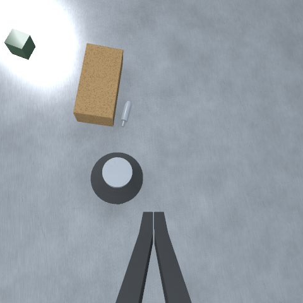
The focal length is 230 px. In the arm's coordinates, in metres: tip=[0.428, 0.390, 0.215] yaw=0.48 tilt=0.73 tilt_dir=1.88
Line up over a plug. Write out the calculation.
Plug: pixel (126, 113)
Going straight down, the gripper lands at: (132, 210)
Error right in the picture ≈ -0.017 m
Error up in the picture ≈ 0.163 m
Picture right, in the arm's axes = (cos(yaw), sin(yaw)) = (cos(0.48), sin(0.48)) = (0.887, 0.462)
Picture up, in the arm's axes = (-sin(yaw), cos(yaw)) = (-0.462, 0.887)
Move = error right × picture right + error up × picture up = -0.017 × (0.887, 0.462) + 0.163 × (-0.462, 0.887) = (-0.090, 0.137) m
Target = tip + move = (0.428, 0.390) + (-0.090, 0.137) = (0.338, 0.527) m
Length of the move = √((-0.090)² + 0.137²) = 0.164 m
Lined up to begin with (within 0.02 m)? 0.164 ≥ 0.02, so no
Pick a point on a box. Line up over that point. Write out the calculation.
Box: pixel (98, 85)
Going straight down, the gripper lands at: (132, 210)
Error right in the picture ≈ -0.063 m
Error up in the picture ≈ 0.196 m
Picture right, in the arm's axes = (cos(yaw), sin(yaw)) = (cos(0.48), sin(0.48)) = (0.887, 0.462)
Picture up, in the arm's axes = (-sin(yaw), cos(yaw)) = (-0.462, 0.887)
Move = error right × picture right + error up × picture up = -0.063 × (0.887, 0.462) + 0.196 × (-0.462, 0.887) = (-0.146, 0.145) m
Target = tip + move = (0.428, 0.390) + (-0.146, 0.145) = (0.282, 0.535) m
Length of the move = √((-0.146)² + 0.145²) = 0.206 m
Lined up to begin with (within 0.02 m)? 0.206 ≥ 0.02, so no
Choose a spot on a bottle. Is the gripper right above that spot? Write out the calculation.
Bottle: pixel (117, 178)
Going straight down, the gripper lands at: (132, 210)
Error right in the picture ≈ -0.027 m
Error up in the picture ≈ 0.034 m
Picture right, in the arm's axes = (cos(yaw), sin(yaw)) = (cos(0.48), sin(0.48)) = (0.887, 0.462)
Picture up, in the arm's axes = (-sin(yaw), cos(yaw)) = (-0.462, 0.887)
Move = error right × picture right + error up × picture up = -0.027 × (0.887, 0.462) + 0.034 × (-0.462, 0.887) = (-0.040, 0.018) m
Target = tip + move = (0.428, 0.390) + (-0.040, 0.018) = (0.388, 0.408) m
Length of the move = √((-0.040)² + 0.018²) = 0.044 m
Lined up (within 0.02 m)? 0.044 ≥ 0.02, so no
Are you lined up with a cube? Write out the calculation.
Cube: pixel (20, 43)
Going straight down, the gripper lands at: (132, 210)
Error right in the picture ≈ -0.193 m
Error up in the picture ≈ 0.268 m
Picture right, in the arm's axes = (cos(yaw), sin(yaw)) = (cos(0.48), sin(0.48)) = (0.887, 0.462)
Picture up, in the arm's axes = (-sin(yaw), cos(yaw)) = (-0.462, 0.887)
Move = error right × picture right + error up × picture up = -0.193 × (0.887, 0.462) + 0.268 × (-0.462, 0.887) = (-0.295, 0.149) m
Target = tip + move = (0.428, 0.390) + (-0.295, 0.149) = (0.133, 0.539) m
Length of the move = √((-0.295)² + 0.149²) = 0.330 m
Lined up (within 0.02 m)? 0.330 ≥ 0.02, so no
